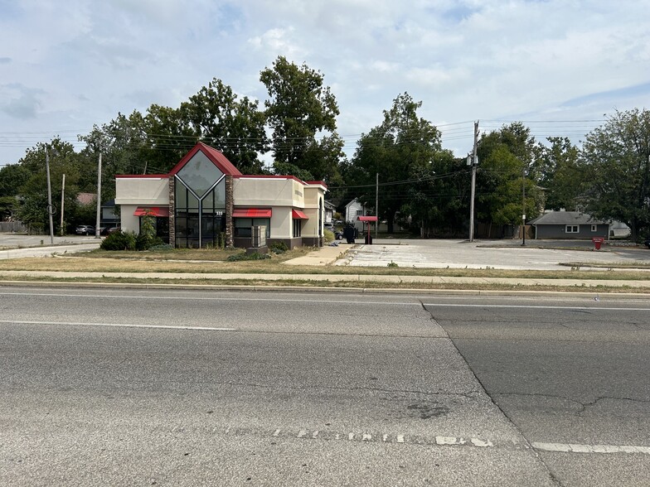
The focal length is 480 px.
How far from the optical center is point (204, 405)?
4.67 metres

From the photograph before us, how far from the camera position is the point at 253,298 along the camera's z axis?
38.7ft

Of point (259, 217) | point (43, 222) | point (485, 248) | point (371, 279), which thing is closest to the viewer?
point (371, 279)

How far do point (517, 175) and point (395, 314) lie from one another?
5639 centimetres

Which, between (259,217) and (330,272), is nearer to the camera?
(330,272)

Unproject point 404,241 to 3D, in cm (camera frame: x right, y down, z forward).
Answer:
(840, -22, 5116)

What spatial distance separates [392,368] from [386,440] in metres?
2.00

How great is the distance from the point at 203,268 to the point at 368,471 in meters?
15.2

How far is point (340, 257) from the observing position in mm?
26594

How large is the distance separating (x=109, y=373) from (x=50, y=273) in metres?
12.3

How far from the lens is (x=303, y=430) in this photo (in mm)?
4129

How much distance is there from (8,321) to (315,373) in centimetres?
616

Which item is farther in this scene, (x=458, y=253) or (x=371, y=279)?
(x=458, y=253)

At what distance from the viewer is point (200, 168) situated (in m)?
31.0

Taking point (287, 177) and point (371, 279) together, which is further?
point (287, 177)

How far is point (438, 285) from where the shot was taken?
13.7 meters

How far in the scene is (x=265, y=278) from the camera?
49.0ft

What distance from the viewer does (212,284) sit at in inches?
547

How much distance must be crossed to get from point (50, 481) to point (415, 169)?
63571 millimetres

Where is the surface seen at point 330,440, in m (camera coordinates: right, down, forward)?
(0.04, 1.61, 3.95)

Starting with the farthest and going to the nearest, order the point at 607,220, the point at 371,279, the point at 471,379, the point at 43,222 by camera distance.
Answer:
1. the point at 43,222
2. the point at 607,220
3. the point at 371,279
4. the point at 471,379

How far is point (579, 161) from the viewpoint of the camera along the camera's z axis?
48312 millimetres

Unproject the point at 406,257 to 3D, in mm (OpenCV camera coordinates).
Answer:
(4429, 787, 26156)
